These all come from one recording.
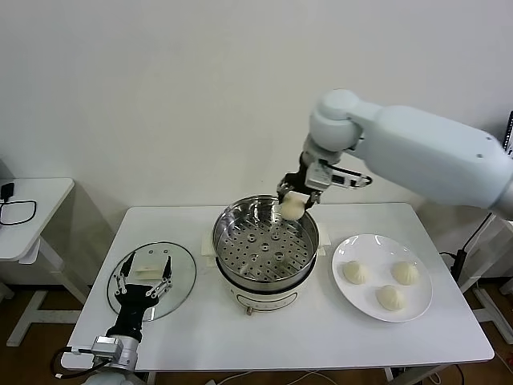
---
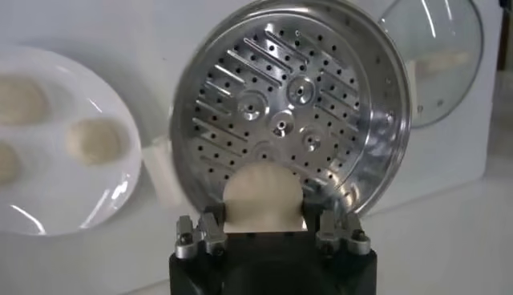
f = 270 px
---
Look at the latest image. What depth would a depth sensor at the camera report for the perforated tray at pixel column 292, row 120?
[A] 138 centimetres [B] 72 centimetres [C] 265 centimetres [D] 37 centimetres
D
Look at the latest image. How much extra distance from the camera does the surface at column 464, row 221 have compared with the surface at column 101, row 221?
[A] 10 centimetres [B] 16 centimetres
A
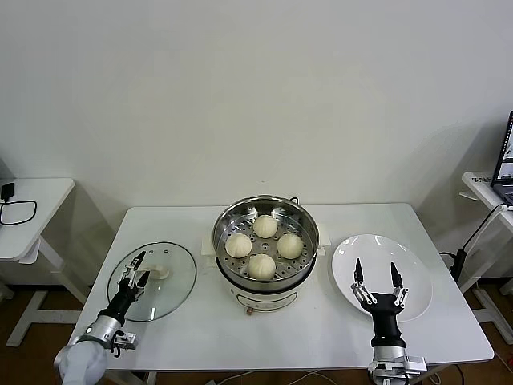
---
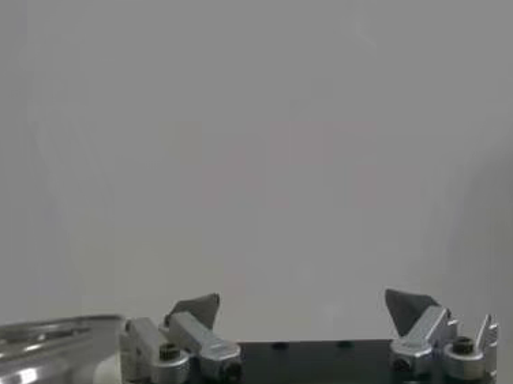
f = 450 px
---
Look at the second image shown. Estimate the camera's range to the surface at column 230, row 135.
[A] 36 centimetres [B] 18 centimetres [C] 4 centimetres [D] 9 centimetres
A
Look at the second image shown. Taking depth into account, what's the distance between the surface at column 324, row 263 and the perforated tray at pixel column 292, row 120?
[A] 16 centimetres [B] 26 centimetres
B
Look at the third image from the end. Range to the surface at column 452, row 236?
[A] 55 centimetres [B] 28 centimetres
A
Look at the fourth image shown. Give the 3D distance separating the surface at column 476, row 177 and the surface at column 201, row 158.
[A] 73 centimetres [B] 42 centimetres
B
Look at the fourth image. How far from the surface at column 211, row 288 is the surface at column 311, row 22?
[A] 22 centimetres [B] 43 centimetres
B
